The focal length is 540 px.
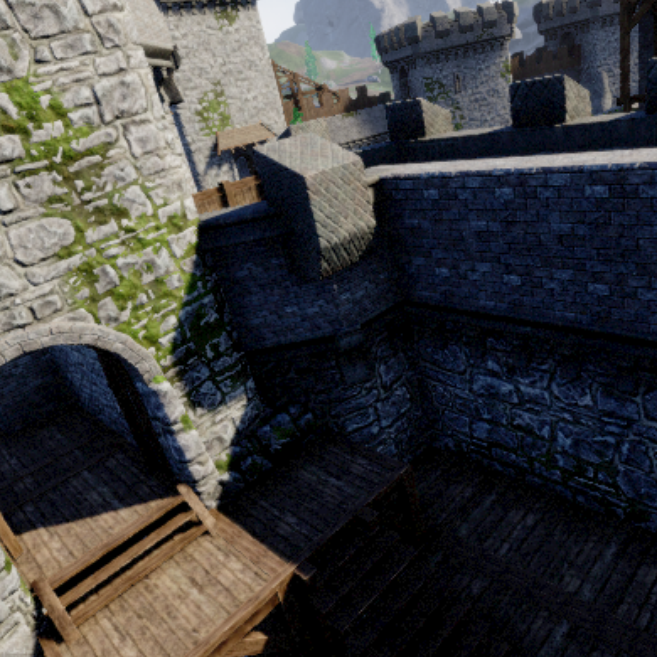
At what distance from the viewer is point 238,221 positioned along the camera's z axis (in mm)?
9620

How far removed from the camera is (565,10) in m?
57.8

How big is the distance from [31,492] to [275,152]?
832 cm

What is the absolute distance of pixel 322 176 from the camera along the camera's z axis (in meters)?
8.87

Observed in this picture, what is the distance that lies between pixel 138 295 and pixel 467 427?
300 inches

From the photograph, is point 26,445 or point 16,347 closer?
point 16,347

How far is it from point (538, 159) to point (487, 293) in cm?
244

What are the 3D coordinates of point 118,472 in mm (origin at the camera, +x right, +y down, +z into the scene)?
(-4201, 2921, 11330)

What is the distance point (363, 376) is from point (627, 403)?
4989mm

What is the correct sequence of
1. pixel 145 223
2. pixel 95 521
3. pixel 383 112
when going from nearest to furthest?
pixel 145 223
pixel 95 521
pixel 383 112

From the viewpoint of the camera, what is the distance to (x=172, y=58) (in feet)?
50.2

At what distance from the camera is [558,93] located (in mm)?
11310

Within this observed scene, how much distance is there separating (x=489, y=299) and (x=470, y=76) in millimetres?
52419

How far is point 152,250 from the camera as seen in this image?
9143mm

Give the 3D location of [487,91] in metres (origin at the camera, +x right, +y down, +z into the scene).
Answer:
(16.63, -24.55, 54.98)

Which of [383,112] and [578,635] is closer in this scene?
[578,635]

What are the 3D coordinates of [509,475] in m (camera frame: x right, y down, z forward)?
(4.17, 3.37, 11.95)

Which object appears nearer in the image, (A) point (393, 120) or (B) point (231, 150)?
(A) point (393, 120)

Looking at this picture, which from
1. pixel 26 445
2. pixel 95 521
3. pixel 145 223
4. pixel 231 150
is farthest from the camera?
pixel 231 150

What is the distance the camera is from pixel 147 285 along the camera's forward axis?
30.1 ft

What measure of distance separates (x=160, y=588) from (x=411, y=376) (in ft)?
22.5

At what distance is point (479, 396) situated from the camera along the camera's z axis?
11610 mm

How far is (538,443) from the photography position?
10889mm
